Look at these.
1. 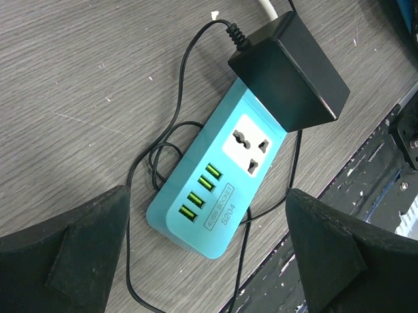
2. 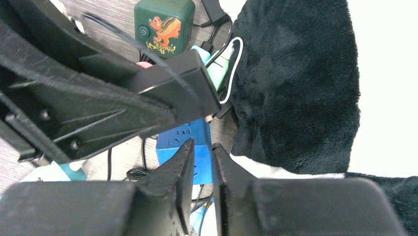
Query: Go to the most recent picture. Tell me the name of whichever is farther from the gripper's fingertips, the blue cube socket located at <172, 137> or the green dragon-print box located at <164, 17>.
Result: green dragon-print box
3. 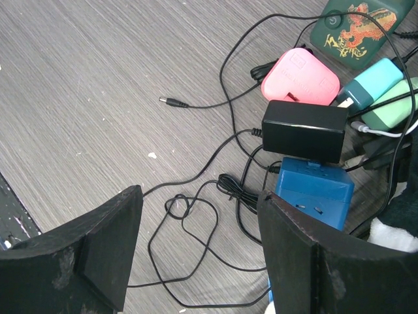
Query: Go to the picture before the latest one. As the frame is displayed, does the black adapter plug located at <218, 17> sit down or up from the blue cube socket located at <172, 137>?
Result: up
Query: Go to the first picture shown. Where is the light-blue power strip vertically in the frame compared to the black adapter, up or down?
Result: down
